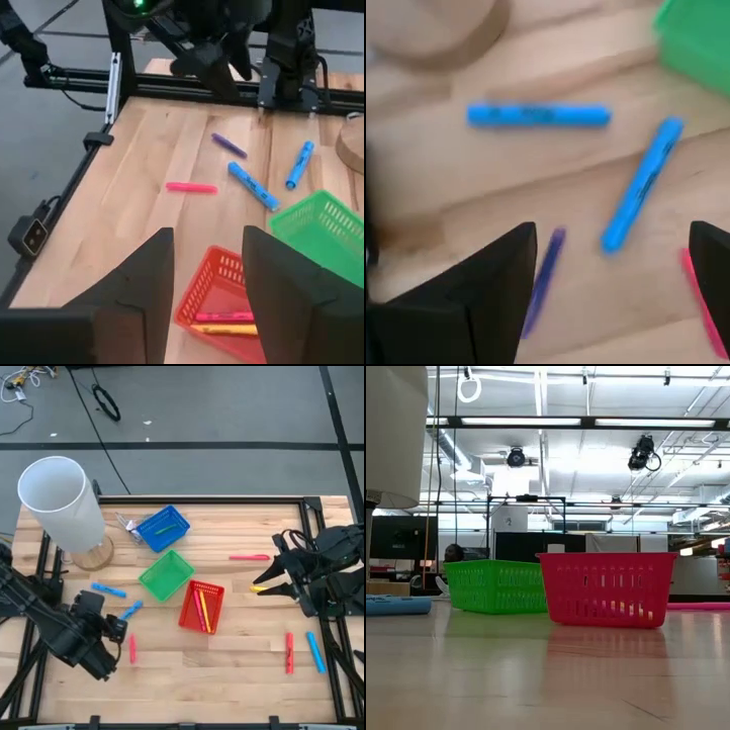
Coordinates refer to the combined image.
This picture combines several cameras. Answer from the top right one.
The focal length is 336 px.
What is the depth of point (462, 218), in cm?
28.4
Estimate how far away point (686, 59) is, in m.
0.27
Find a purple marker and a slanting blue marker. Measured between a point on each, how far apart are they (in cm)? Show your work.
Purple marker: pixel (545, 266), depth ~ 27.2 cm
Slanting blue marker: pixel (640, 188), depth ~ 26.7 cm
Difference in the image plane ~ 9.9 cm
Depth difference = 27.2 - 26.7 = 0.5 cm
Straight-line distance = sqrt(difference in the image plane**2 + depth difference**2) = sqrt(9.9**2 + 0.5**2) = 9.9 cm
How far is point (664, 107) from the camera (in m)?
0.29
